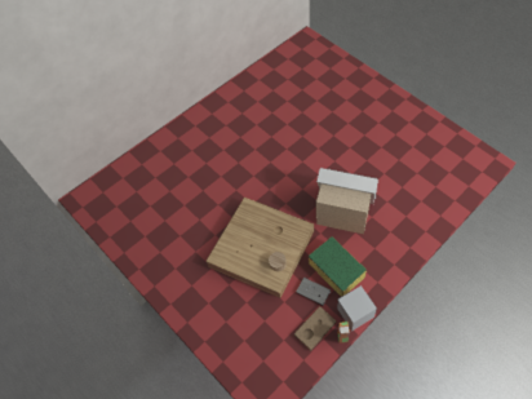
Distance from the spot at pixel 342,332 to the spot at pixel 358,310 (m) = 0.058
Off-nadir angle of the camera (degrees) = 31
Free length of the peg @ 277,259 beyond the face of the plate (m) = 0.021
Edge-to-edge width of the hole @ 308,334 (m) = 0.023
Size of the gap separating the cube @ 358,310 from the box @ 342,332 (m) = 0.011
